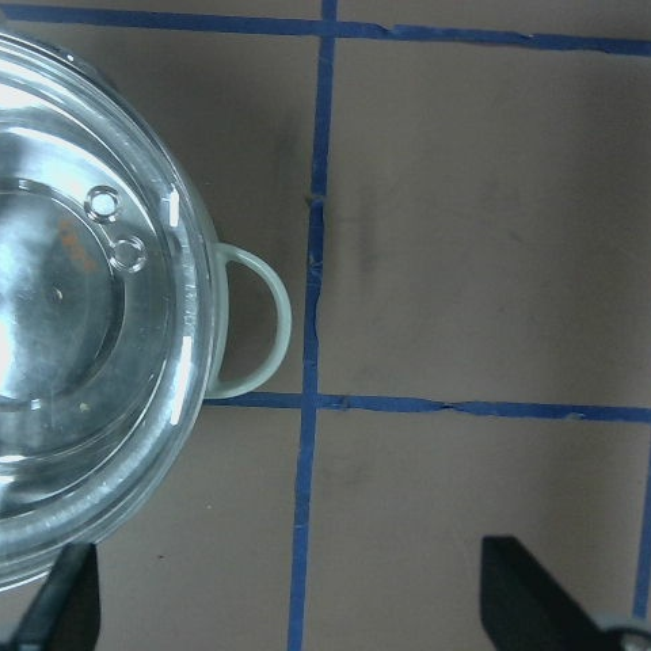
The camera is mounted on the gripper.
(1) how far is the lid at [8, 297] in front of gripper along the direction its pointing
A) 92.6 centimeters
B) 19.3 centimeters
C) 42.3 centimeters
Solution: B) 19.3 centimeters
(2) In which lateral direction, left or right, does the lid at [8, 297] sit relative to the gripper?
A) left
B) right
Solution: A) left
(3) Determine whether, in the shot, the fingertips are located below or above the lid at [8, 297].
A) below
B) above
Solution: A) below
